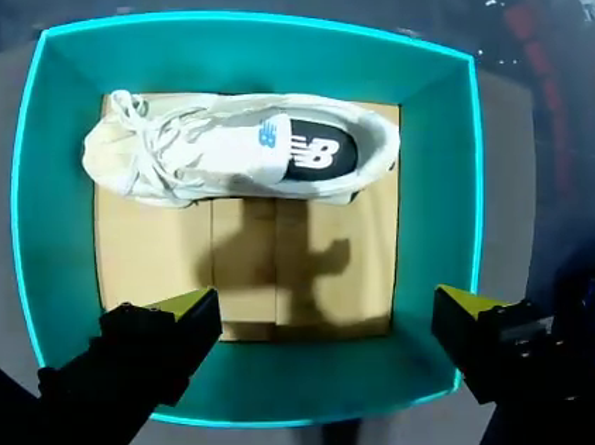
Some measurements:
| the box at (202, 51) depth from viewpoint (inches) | 8.2 |
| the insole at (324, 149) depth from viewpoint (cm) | 28.0 |
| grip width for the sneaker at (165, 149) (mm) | 74 |
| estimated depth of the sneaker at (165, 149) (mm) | 203 |
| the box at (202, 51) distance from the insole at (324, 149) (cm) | 14.2 |
